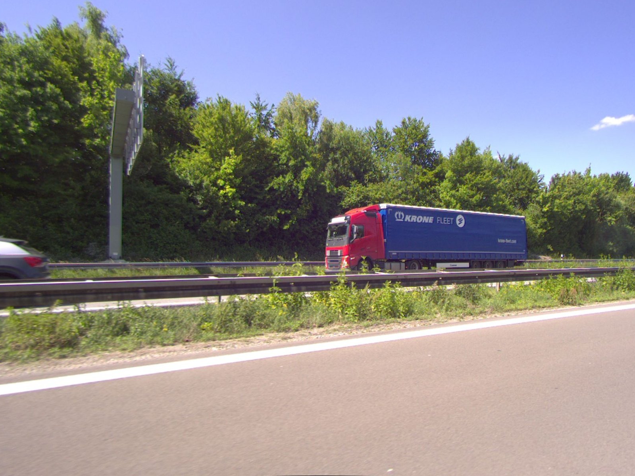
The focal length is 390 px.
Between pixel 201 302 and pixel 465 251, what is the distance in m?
22.3

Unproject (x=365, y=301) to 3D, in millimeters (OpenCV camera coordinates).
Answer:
(991, 1272, 8094)

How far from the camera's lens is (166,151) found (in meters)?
33.6

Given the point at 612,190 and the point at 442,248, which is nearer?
the point at 442,248

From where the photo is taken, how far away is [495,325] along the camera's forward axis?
718 cm

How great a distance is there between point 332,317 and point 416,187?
108ft

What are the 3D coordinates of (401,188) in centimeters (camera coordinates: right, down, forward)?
(854, -482, 3962)

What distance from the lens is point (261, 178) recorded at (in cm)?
3272

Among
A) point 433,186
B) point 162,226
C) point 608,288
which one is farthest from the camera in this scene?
point 433,186

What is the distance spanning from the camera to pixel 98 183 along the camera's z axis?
25.4m

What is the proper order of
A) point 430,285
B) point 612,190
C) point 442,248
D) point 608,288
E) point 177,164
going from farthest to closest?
point 612,190 > point 177,164 > point 442,248 > point 608,288 > point 430,285

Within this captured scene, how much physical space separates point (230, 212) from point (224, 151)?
513cm

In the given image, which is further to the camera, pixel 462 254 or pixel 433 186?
pixel 433 186

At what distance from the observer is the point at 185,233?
91.7 feet

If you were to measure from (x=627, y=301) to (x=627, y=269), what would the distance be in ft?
13.0

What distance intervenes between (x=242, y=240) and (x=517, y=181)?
4279 cm

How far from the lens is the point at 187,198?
95.8 feet

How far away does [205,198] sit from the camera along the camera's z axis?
28826 millimetres

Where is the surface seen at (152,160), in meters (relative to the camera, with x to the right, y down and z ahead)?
(-12.57, -5.65, 29.95)

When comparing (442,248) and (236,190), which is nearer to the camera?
(442,248)

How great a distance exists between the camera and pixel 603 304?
381 inches

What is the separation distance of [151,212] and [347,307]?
23.5 metres

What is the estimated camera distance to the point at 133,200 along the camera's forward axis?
26.4 m
